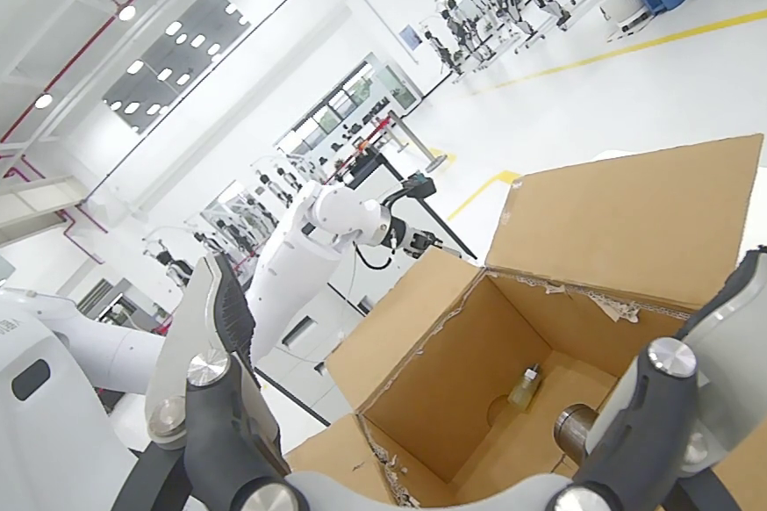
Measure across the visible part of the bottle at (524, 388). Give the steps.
Actual span ≈ 5.4 cm
Edges: (516, 406), (536, 365)
Span in the image = sqrt((536 - 516)^2 + (406 - 365)^2) = 46 px
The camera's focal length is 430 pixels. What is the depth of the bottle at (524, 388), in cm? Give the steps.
Depth = focal length * actual span / span in the image = 430 * 5.4 / 46 = 50.5 cm
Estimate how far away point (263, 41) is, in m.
5.635
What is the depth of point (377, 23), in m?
5.867
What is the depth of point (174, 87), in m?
5.656
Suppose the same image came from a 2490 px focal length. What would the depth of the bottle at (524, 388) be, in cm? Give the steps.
Depth = focal length * actual span / span in the image = 2490 * 5.4 / 46 = 292.3 cm
